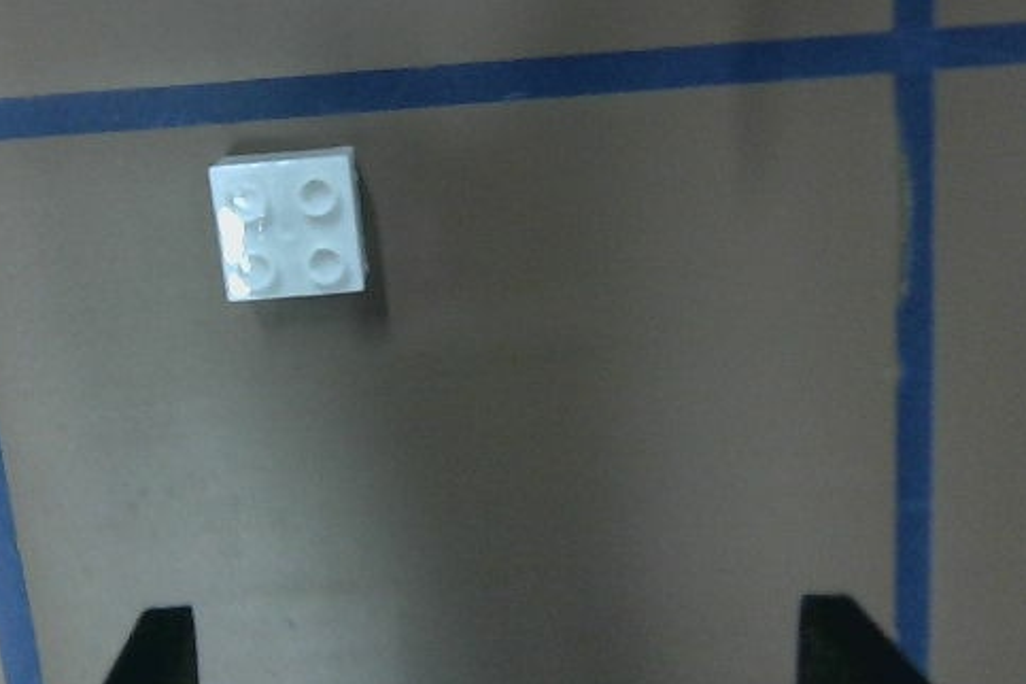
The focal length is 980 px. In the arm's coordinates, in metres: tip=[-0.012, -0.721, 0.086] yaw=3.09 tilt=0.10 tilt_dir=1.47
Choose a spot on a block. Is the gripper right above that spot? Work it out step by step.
Block: pixel (287, 207)
Going straight down, the gripper lands at: (463, 416)
Error right in the picture ≈ -0.043 m
Error up in the picture ≈ 0.056 m
Picture right, in the arm's axes = (cos(yaw), sin(yaw)) = (cos(3.09), sin(3.09)) = (-0.999, 0.052)
Picture up, in the arm's axes = (-sin(yaw), cos(yaw)) = (-0.052, -0.999)
Move = error right × picture right + error up × picture up = -0.043 × (-0.999, 0.052) + 0.056 × (-0.052, -0.999) = (0.040, -0.058) m
Goal = tip + move = (-0.012, -0.721) + (0.040, -0.058) = (0.028, -0.779) m
Length of the move = √(0.040² + (-0.058)²) = 0.070 m
Lined up (within 0.02 m)? 0.070 ≥ 0.02, so no
